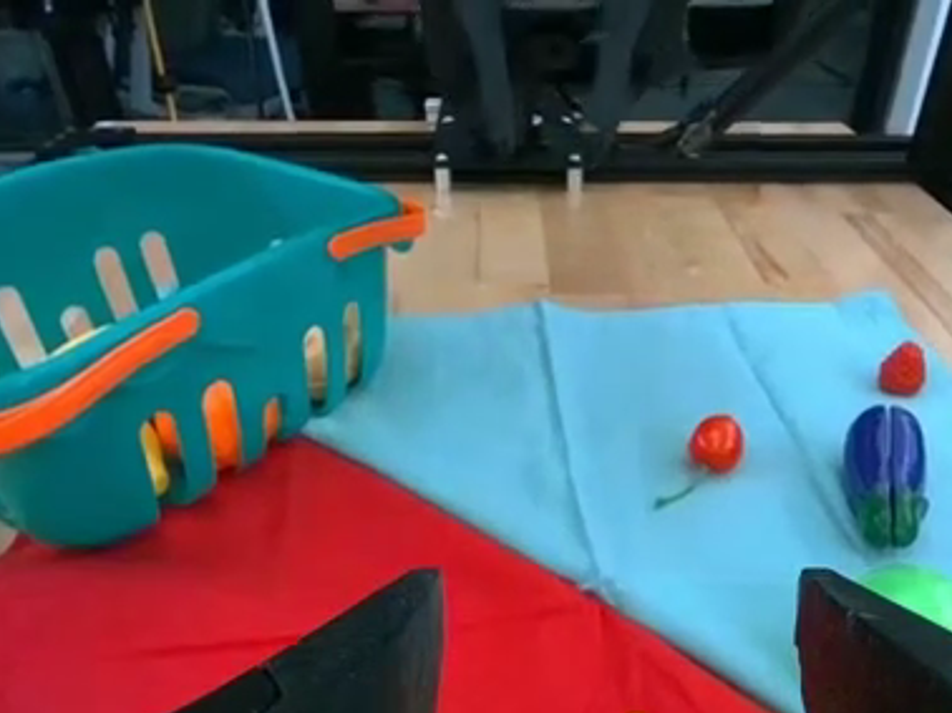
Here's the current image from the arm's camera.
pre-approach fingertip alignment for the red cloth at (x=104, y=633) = 16.2 cm to the left, then 9.5 cm down.
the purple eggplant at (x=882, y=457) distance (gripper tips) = 26.1 cm.
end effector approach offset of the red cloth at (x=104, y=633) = 14.4 cm.
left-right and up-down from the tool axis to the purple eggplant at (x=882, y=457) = 12.8 cm to the right, then 5.7 cm down.
